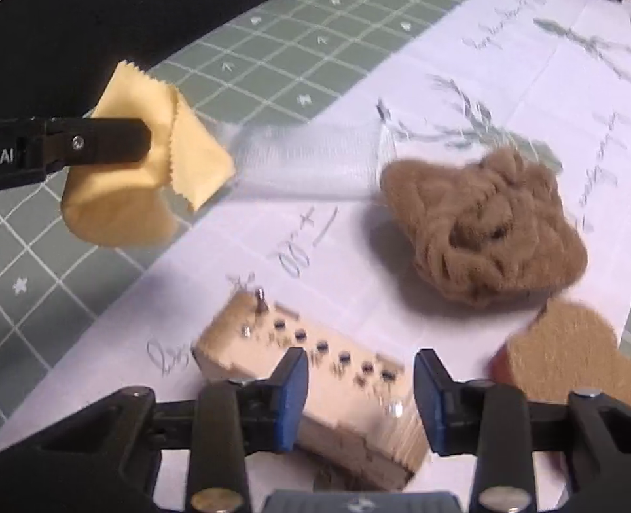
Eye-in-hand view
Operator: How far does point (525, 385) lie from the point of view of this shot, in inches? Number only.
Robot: 9.4
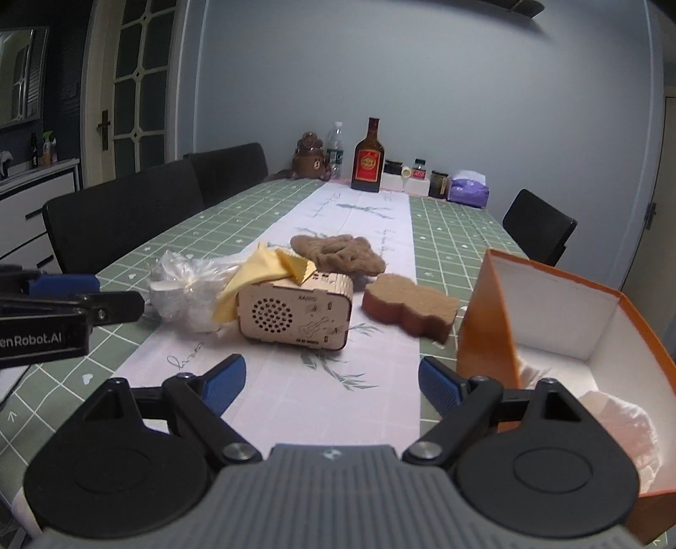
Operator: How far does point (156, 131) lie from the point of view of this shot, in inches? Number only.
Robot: 52.7
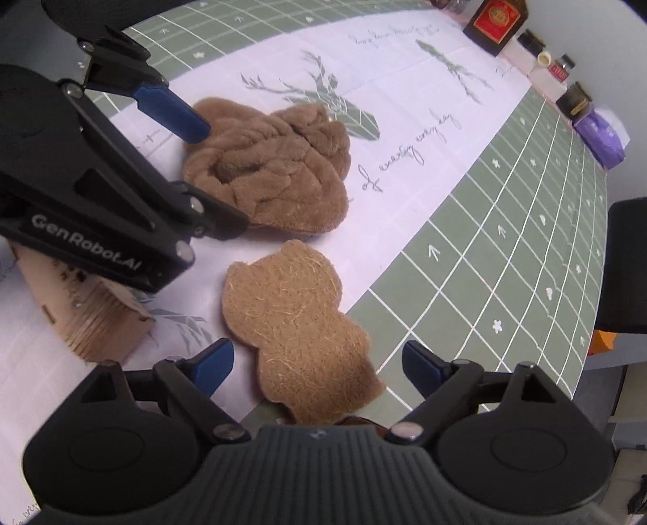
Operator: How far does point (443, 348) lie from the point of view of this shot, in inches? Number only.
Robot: 9.2
